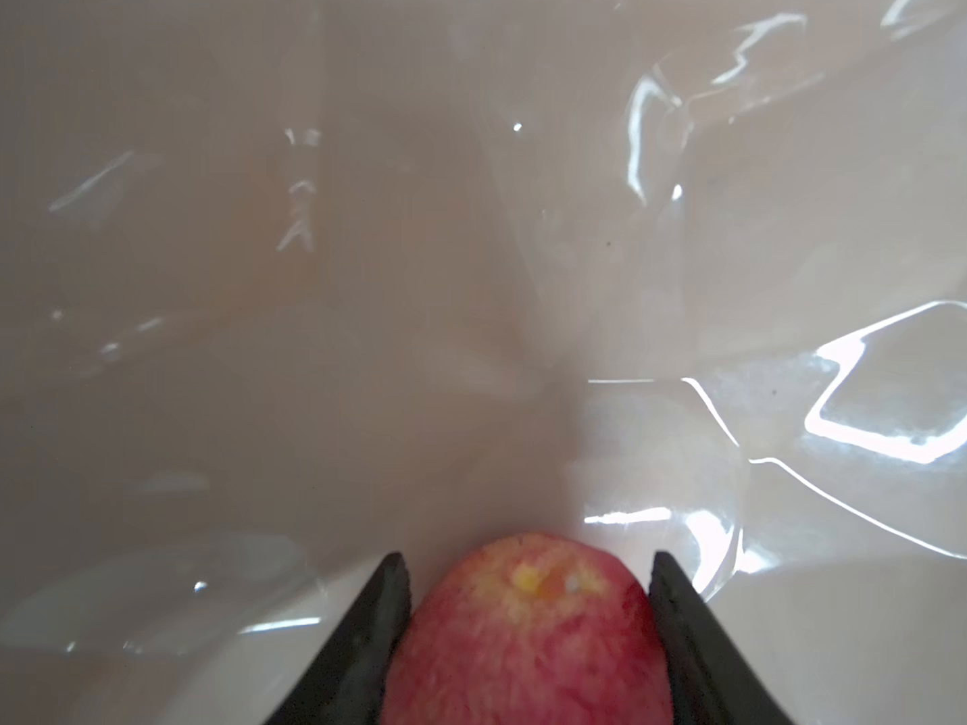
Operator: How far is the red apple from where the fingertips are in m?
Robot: 0.024 meters
